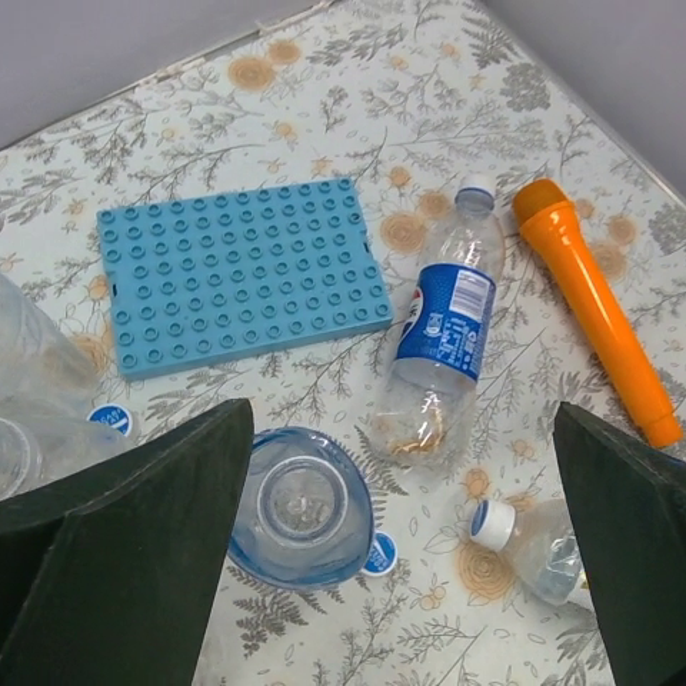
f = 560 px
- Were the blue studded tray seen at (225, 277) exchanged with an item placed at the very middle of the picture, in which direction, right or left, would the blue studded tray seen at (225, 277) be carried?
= right
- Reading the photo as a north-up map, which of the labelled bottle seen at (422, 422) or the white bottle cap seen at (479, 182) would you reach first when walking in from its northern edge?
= the white bottle cap
